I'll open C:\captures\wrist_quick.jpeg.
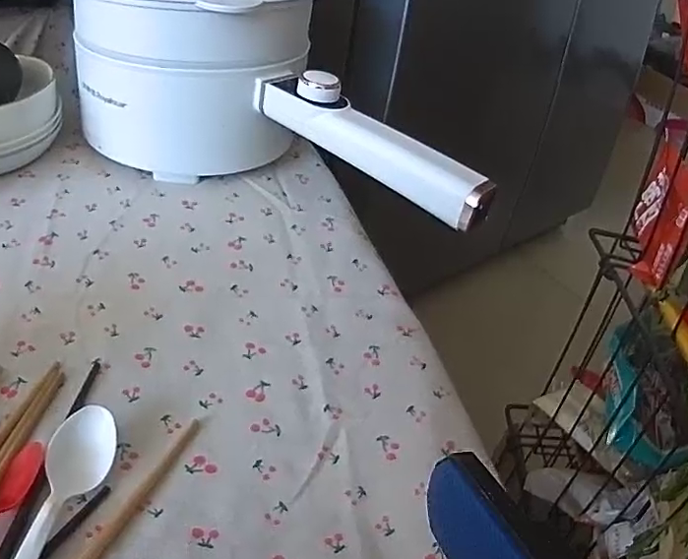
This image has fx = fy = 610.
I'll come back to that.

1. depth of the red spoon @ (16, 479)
Approximately 10.4 inches.
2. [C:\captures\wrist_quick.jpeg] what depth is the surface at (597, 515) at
Approximately 14.0 inches.
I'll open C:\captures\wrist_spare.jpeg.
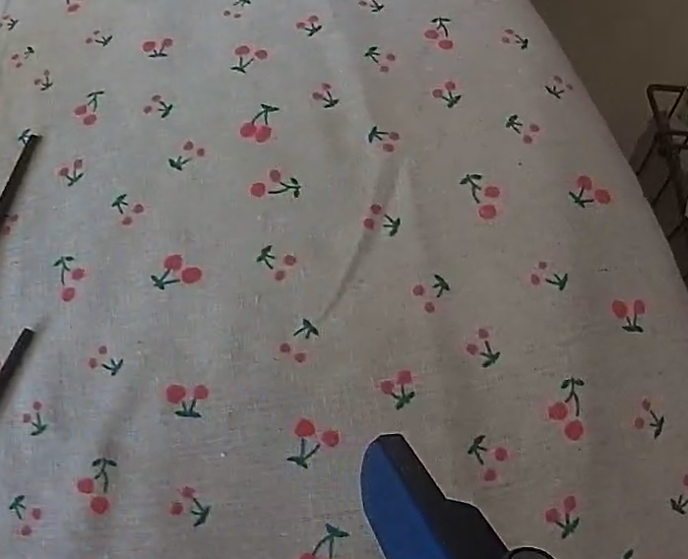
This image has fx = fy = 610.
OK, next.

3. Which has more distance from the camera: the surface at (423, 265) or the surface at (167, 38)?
The surface at (167, 38).
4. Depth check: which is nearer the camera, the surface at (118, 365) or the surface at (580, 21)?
The surface at (118, 365).
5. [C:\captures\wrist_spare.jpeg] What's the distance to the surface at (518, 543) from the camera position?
Approximately 6.5 inches.
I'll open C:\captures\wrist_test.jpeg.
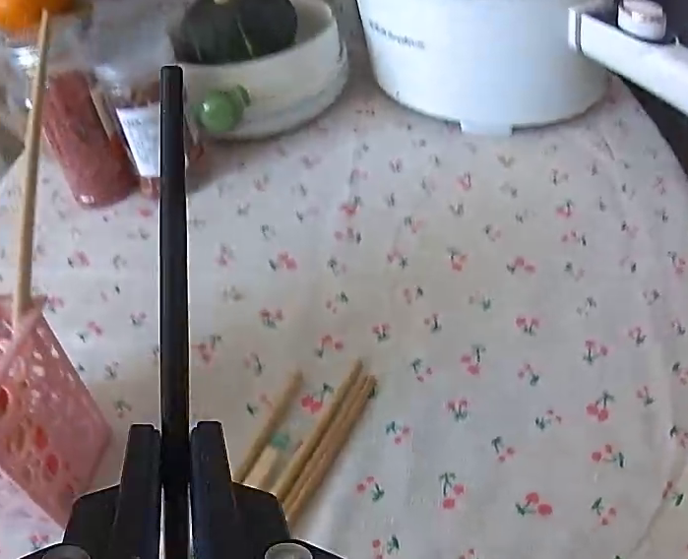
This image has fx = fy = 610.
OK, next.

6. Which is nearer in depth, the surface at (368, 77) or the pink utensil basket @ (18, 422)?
The pink utensil basket @ (18, 422).
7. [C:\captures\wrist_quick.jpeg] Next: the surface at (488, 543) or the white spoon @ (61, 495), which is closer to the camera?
The surface at (488, 543).
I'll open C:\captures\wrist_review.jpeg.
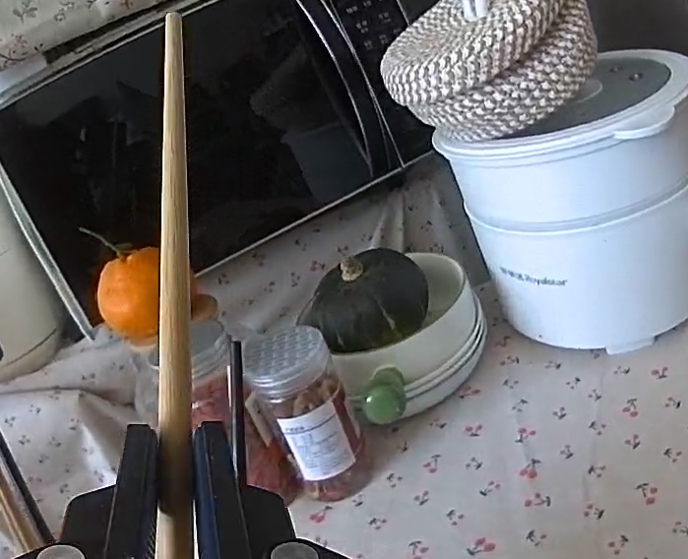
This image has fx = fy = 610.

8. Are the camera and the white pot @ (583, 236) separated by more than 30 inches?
Nope.
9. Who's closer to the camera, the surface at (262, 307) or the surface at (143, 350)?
The surface at (143, 350).
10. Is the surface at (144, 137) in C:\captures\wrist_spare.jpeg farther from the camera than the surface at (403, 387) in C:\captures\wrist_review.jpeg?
Nope.
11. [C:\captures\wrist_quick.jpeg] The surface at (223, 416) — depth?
Approximately 13.6 inches.
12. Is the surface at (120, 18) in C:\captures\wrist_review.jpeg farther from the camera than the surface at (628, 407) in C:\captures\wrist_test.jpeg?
Yep.
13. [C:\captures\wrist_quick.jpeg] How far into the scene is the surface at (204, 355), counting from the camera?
Approximately 15.0 inches.
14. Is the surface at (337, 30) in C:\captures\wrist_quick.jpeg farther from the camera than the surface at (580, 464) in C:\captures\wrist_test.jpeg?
Yep.
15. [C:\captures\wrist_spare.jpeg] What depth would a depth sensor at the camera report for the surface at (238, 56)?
Approximately 9.4 inches.
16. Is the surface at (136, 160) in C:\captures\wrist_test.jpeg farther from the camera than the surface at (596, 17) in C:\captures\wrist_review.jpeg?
Nope.
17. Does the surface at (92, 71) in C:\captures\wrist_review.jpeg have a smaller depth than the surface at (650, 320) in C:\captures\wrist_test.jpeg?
Nope.
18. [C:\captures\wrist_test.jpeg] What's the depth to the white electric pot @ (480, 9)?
Approximately 15.1 inches.
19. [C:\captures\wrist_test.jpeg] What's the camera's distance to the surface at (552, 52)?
Approximately 15.8 inches.
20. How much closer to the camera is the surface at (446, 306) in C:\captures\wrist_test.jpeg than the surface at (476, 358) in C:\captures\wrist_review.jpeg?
5.2 inches.
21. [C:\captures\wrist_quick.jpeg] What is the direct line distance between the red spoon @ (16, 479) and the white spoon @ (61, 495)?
Approximately 1.0 inches.
